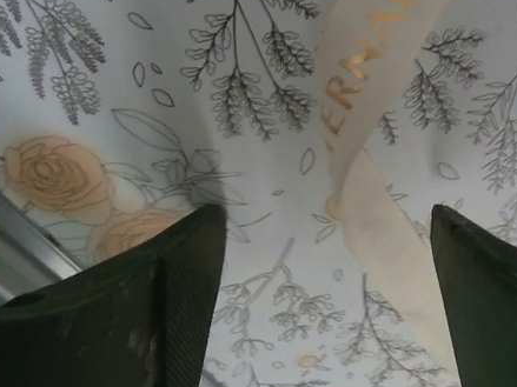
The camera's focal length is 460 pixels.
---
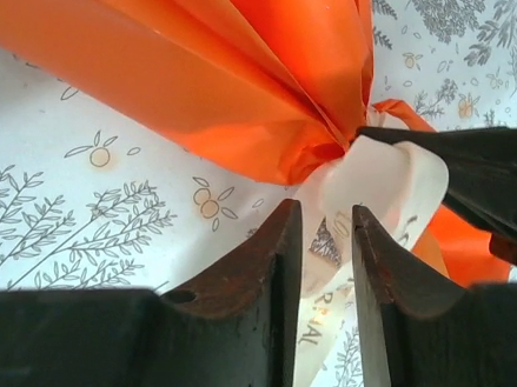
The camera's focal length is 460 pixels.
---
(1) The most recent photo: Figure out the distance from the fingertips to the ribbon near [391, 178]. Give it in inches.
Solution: Something like 1.4 in.
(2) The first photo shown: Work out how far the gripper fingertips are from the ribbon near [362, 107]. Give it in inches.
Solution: About 1.4 in.
